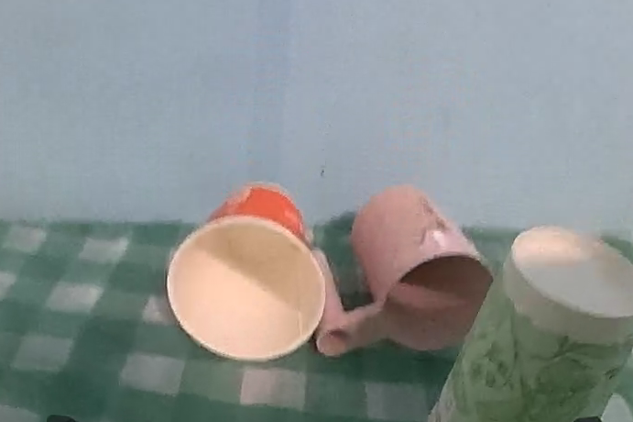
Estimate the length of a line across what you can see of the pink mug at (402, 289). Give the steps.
True span ≈ 10.9 cm
Edge pixels: (397, 186), (406, 346)
Apparent span = √((406 − 397)² + (346 − 186)²) = 160 px
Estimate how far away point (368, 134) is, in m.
0.429
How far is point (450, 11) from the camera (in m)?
0.380
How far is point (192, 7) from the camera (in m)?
0.362
